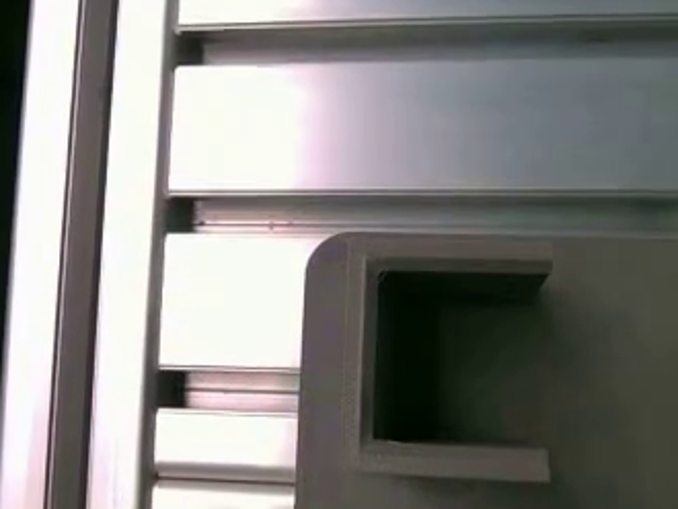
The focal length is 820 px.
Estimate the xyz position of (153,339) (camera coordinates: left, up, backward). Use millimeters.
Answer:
(42, -19, -183)

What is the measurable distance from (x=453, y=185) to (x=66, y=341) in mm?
94

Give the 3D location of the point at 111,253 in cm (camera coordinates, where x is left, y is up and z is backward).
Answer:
(5.2, 0.0, -18.7)

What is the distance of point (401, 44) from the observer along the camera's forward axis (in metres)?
0.190

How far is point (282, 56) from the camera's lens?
19.4 centimetres

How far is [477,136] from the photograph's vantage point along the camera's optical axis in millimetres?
181

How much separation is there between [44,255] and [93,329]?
20 millimetres

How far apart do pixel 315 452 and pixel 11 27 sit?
1111 mm

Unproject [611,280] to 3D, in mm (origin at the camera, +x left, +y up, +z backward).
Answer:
(-56, -5, -165)

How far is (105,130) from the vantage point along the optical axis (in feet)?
0.643

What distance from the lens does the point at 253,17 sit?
0.637 feet

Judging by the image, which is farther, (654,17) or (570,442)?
(654,17)

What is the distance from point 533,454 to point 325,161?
0.278 ft

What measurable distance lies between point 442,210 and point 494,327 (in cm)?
3.0

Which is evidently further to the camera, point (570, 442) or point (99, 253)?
point (99, 253)

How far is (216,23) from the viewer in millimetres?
195

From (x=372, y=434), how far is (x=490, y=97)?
0.282 ft

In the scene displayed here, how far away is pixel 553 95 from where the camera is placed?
0.180m

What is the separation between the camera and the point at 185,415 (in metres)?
0.179

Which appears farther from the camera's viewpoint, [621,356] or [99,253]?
[99,253]

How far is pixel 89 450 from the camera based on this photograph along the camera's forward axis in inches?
7.10
